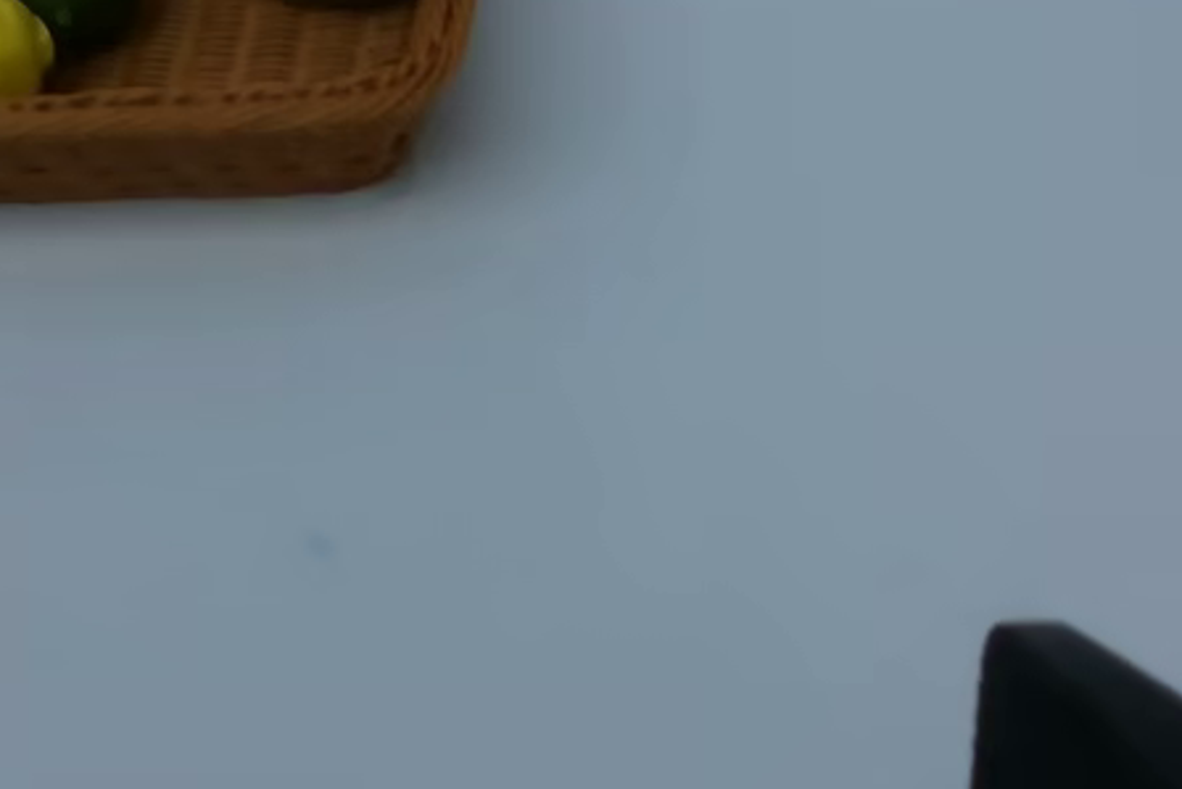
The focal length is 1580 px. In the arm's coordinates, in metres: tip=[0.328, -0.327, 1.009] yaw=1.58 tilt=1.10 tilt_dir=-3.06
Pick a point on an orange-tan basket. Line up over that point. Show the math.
Orange-tan basket: at (236, 93)
Going straight down, the gripper lands: below the picture
Gap right in the picture ≈ -0.080 m
Gap up in the picture ≈ 0.354 m
Picture right, in the arm's axes = (cos(yaw), sin(yaw)) = (cos(1.58), sin(1.58)) = (-0.009, 1.000)
Picture up, in the arm's axes = (-sin(yaw), cos(yaw)) = (-1.000, -0.009)
Move = gap right * picture right + gap up * picture up = -0.080 * (-0.009, 1.000) + 0.354 * (-1.000, -0.009) = (-0.353, -0.083) m
New position = tip + move = (0.328, -0.327) + (-0.353, -0.083) = (-0.025, -0.410) m
Length of the move = sqrt((-0.353)^2 + (-0.083)^2) = 0.363 m
Lined up already (within 0.02 m)? 0.363 >= 0.02, so no
